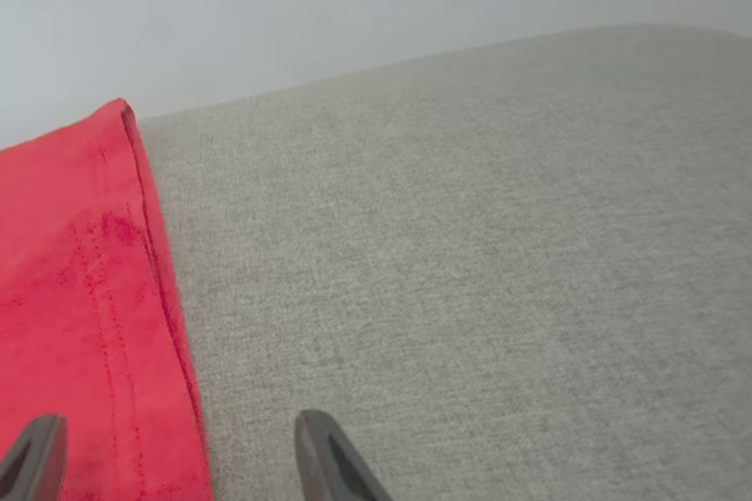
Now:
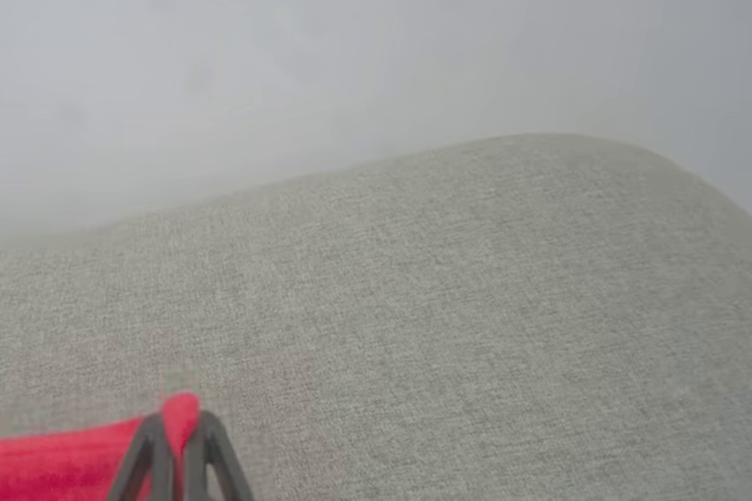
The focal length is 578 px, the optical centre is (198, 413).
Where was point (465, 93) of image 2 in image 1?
[543, 8]
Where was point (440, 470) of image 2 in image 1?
[561, 235]
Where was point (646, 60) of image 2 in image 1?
out of view
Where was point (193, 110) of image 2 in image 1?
[272, 22]
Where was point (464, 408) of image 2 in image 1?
[580, 190]
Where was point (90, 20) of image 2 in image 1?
out of view
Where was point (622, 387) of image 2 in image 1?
[742, 173]
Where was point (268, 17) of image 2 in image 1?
out of view
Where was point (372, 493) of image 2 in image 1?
[491, 254]
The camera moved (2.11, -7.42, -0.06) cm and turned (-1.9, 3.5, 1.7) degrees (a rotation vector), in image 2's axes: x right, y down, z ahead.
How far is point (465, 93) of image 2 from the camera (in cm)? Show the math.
In image 1: (543, 8)
Lens distortion: too large to triangulate
Estimated depth ≈ 36.8 cm
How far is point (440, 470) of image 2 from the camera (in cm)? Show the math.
In image 1: (561, 235)
Lens distortion: small
With the camera's turn undone = (561, 235) rotated by (1.9, -3.5, -1.7) degrees = (512, 211)
Disparity in y = 211 - 470 = -259 px
Pixels from centre = 211 - 413 = -202 px
Depth = (focal length × move down - pixels from centre × move ahead) / disparity = (578 × (-7.42) - (-202) × (-0.06)) / (-259) = (-4288.76 - 12.12) / (-259) = -4300.88 / (-259) = 16.6 cm
